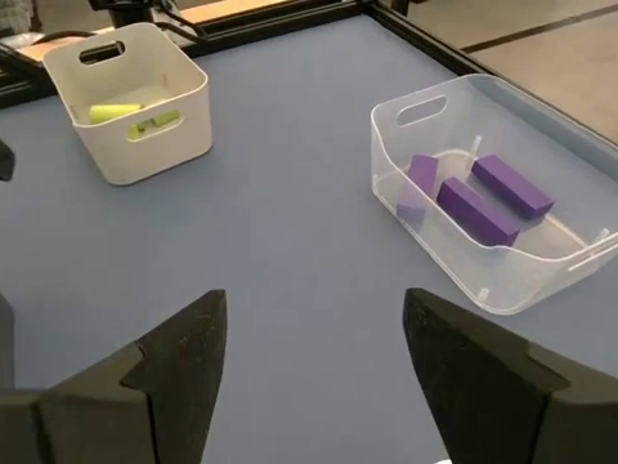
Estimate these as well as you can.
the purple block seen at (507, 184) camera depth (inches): 14.7
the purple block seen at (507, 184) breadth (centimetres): 3.0
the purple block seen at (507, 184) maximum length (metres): 0.076
